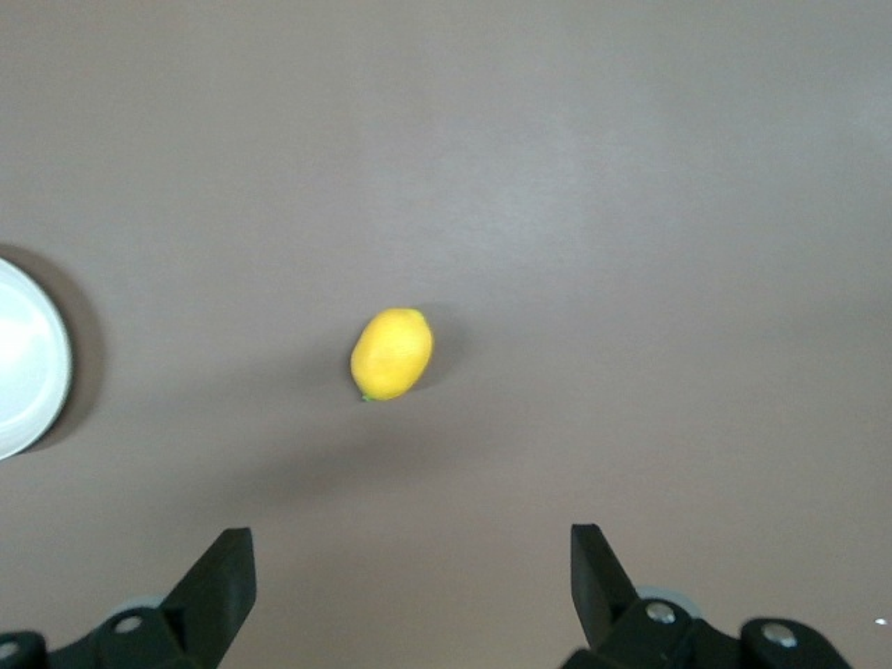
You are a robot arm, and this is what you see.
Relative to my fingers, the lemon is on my left.
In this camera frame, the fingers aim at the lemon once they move up.
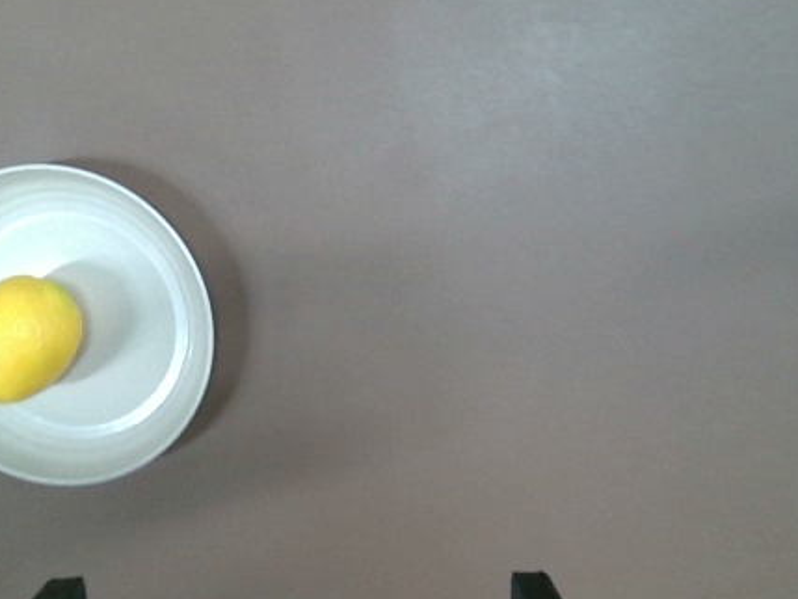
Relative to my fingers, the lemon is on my left.
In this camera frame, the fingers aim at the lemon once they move up.
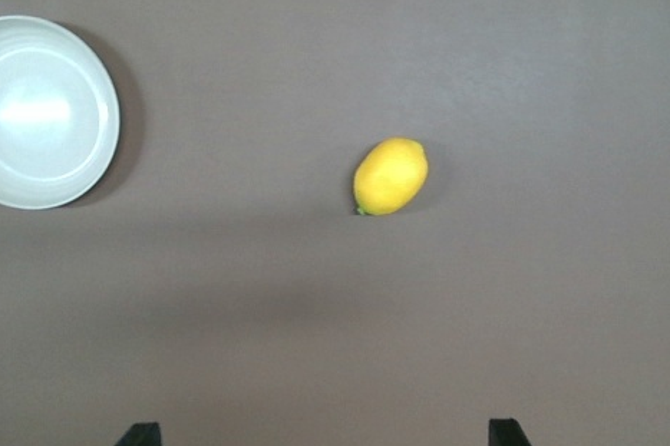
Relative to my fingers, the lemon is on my right.
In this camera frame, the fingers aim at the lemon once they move up.
